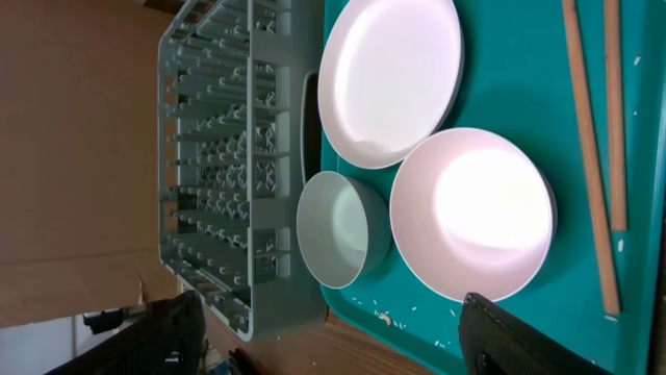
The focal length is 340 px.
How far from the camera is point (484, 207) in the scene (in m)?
0.259

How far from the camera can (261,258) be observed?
1.241ft

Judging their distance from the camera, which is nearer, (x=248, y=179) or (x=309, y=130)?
(x=248, y=179)

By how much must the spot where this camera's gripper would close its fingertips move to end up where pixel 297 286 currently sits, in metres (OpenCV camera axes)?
(-0.039, 0.085, 0.308)

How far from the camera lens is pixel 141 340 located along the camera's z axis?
0.217ft

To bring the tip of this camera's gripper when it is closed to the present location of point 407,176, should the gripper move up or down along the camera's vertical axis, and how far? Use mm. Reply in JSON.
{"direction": "up", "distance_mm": 42}

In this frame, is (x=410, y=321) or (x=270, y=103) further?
(x=270, y=103)

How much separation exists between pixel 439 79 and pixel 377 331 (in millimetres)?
250

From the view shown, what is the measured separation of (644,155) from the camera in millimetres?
186

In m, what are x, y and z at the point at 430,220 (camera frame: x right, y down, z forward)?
(0.084, 0.029, 0.284)

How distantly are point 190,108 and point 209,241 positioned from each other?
0.274 meters

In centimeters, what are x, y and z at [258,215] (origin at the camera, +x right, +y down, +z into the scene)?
(-7.9, 3.2, 37.5)

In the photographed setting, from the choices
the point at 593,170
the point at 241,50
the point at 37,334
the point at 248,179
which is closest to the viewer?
the point at 593,170

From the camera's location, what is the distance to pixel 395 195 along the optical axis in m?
0.274

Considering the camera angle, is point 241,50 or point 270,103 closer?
point 270,103

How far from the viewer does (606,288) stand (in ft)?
0.657

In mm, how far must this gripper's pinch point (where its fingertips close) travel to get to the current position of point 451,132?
182

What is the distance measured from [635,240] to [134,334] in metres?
0.246

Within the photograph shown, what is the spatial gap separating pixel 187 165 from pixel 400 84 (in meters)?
0.585

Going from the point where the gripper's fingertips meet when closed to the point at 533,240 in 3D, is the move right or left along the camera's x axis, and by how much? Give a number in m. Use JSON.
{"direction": "right", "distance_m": 0.141}

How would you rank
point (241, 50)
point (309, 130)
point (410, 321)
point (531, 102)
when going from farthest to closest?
point (241, 50), point (309, 130), point (410, 321), point (531, 102)

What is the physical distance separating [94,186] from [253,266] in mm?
694

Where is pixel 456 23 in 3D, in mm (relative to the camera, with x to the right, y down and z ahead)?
(99, -127, 263)

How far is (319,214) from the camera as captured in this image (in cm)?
39.7

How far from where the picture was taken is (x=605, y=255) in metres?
0.200

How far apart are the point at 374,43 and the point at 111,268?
879 millimetres

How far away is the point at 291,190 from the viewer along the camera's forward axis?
398 millimetres
